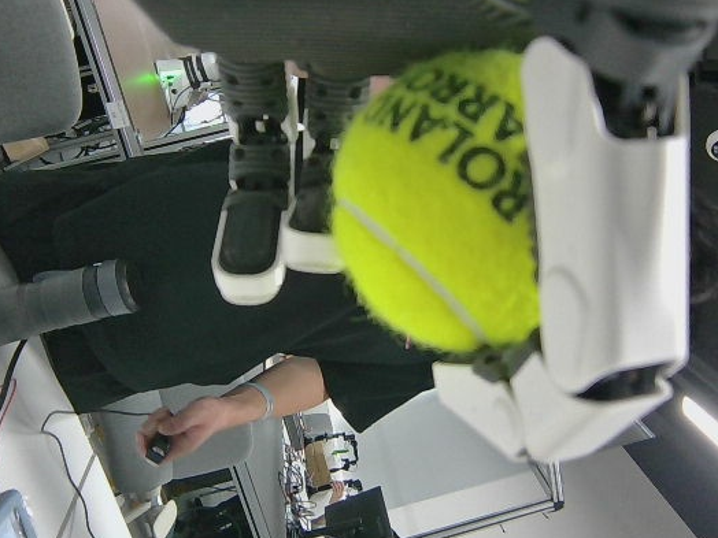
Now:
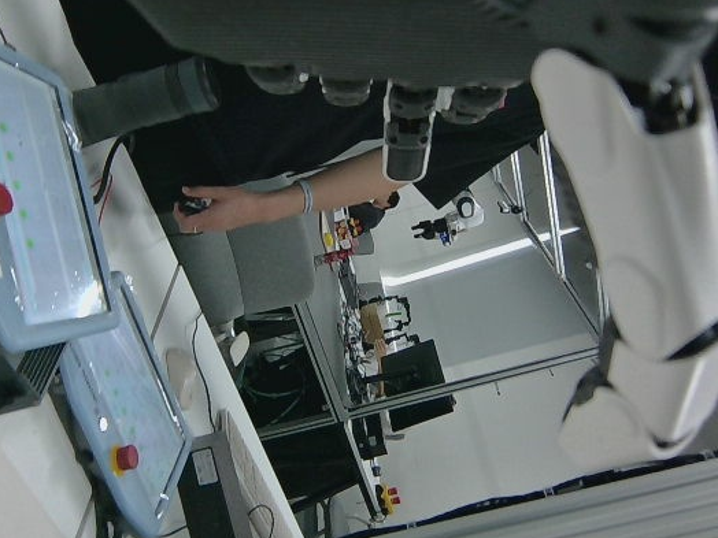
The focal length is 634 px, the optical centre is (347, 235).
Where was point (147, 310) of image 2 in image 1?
[45, 525]
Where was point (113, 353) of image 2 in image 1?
out of view
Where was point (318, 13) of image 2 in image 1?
on the gripper
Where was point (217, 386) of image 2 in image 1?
out of view
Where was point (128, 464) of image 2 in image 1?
out of view
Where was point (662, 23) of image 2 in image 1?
on the gripper
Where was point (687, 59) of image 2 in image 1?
on the gripper
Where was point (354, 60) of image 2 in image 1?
on the gripper
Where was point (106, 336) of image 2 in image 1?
out of view
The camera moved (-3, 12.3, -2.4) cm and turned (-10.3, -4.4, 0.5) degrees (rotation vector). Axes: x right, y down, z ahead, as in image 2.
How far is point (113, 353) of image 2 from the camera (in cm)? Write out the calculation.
Match in image 1: out of view, so can't triangulate
Depth ≈ 80.0 cm
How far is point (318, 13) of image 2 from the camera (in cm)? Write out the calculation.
Match in image 1: it moves with the camera, so can't triangulate
Depth ≈ 9.0 cm
